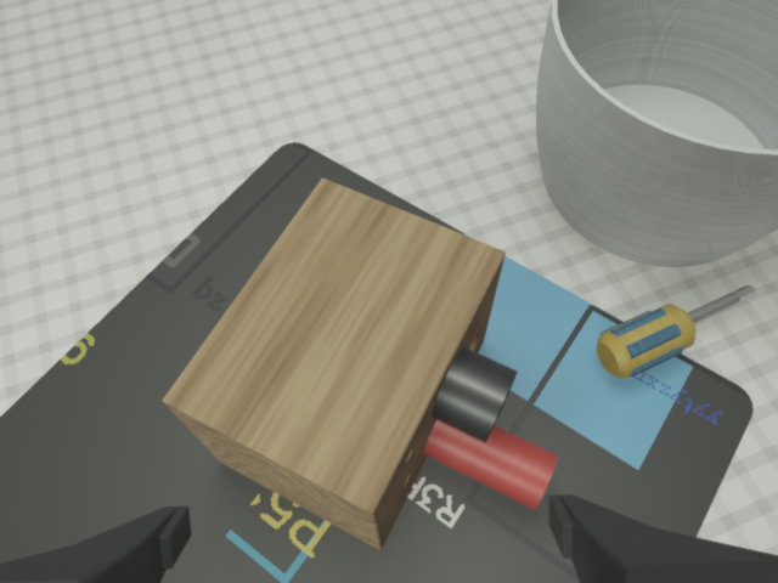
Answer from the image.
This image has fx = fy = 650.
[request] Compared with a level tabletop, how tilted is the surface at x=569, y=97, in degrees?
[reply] 89
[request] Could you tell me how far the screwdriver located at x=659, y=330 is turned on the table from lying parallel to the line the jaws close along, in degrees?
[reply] 24
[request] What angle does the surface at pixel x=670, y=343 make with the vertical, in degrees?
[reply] 37
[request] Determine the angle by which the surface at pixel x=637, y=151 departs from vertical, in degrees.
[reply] 1
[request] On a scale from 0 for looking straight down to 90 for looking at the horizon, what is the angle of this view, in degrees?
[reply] 30
